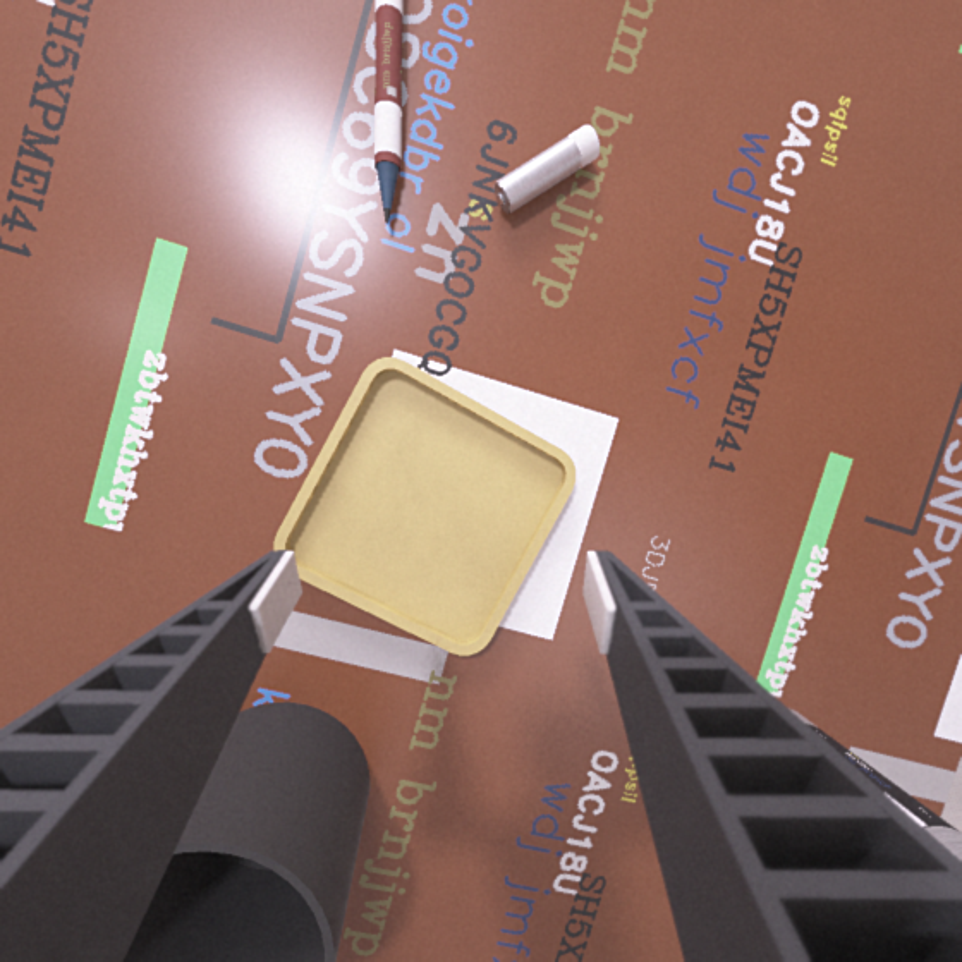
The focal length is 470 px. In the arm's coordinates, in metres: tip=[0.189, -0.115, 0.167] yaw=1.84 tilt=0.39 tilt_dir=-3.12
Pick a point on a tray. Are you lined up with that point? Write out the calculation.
Tray: pixel (426, 507)
Going straight down, the gripper lands at: (439, 505)
Gap right in the picture ≈ -0.006 m
Gap up in the picture ≈ -0.002 m
Picture right, in the arm's axes = (cos(yaw), sin(yaw)) = (cos(1.84), sin(1.84)) = (-0.266, 0.964)
Picture up, in the arm's axes = (-sin(yaw), cos(yaw)) = (-0.964, -0.266)
Move = gap right · picture right + gap up · picture up = -0.006 · (-0.266, 0.964) + (-0.002) · (-0.964, -0.266) = (0.004, -0.005) m
Target = tip + move = (0.189, -0.115) + (0.004, -0.005) = (0.193, -0.120) m
Distance to move = √(0.004² + (-0.005)²) = 0.006 m
Lined up (within 0.02 m)? 0.006 < 0.02, so yes
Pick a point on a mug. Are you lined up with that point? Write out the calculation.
Mug: pixel (273, 818)
Going straight down, the gripper lands at: (439, 505)
Gap right in the picture ≈ -0.059 m
Gap up in the picture ≈ -0.103 m
Picture right, in the arm's axes = (cos(yaw), sin(yaw)) = (cos(1.84), sin(1.84)) = (-0.266, 0.964)
Picture up, in the arm's axes = (-sin(yaw), cos(yaw)) = (-0.964, -0.266)
Move = gap right · picture right + gap up · picture up = -0.059 · (-0.266, 0.964) + (-0.103) · (-0.964, -0.266) = (0.115, -0.029) m
Target = tip + move = (0.189, -0.115) + (0.115, -0.029) = (0.304, -0.144) m
Distance to move = √(0.115² + (-0.029)²) = 0.119 m
Lined up (within 0.02 m)? 0.119 ≥ 0.02, so no
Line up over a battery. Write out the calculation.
Battery: pixel (547, 169)
Going straight down, the gripper lands at: (439, 505)
Gap right in the picture ≈ 0.050 m
Gap up in the picture ≈ 0.153 m
Picture right, in the arm's axes = (cos(yaw), sin(yaw)) = (cos(1.84), sin(1.84)) = (-0.266, 0.964)
Picture up, in the arm's axes = (-sin(yaw), cos(yaw)) = (-0.964, -0.266)
Move = gap right · picture right + gap up · picture up = 0.050 · (-0.266, 0.964) + 0.153 · (-0.964, -0.266) = (-0.161, 0.008) m
Target = tip + move = (0.189, -0.115) + (-0.161, 0.008) = (0.028, -0.107) m
Distance to move = √((-0.161)² + 0.008²) = 0.161 m
Lined up before moving (within 0.02 m)? 0.161 ≥ 0.02, so no
